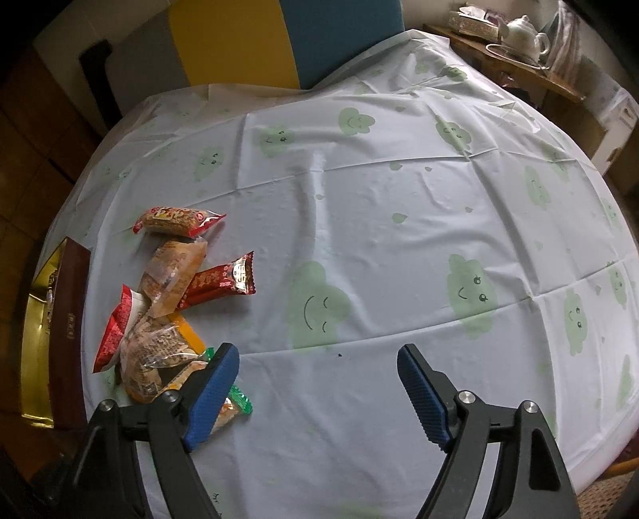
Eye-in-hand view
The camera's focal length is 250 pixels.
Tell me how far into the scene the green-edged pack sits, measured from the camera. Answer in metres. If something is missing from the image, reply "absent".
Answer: 0.148
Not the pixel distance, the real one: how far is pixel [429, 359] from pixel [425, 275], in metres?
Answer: 0.062
